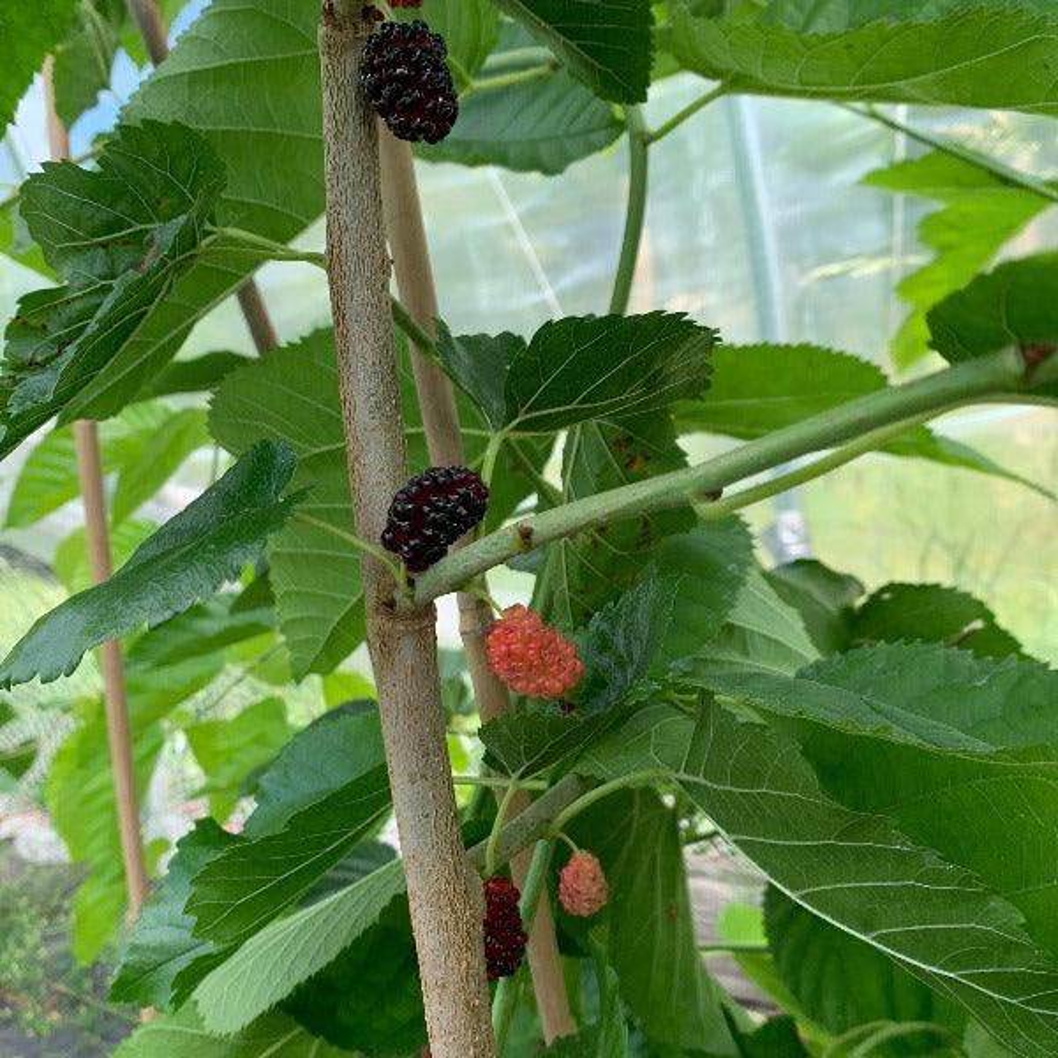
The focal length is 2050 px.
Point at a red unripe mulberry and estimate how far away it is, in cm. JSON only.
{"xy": [503, 930], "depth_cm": 45.1}
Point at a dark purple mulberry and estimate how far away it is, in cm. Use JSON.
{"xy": [409, 81], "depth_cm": 41.3}
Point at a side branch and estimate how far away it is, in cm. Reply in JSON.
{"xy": [743, 461], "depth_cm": 37.8}
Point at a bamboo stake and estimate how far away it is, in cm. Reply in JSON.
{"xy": [450, 455], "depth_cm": 52.5}
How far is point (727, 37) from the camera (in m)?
0.520
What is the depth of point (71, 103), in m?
0.774
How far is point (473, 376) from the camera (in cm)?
46.8
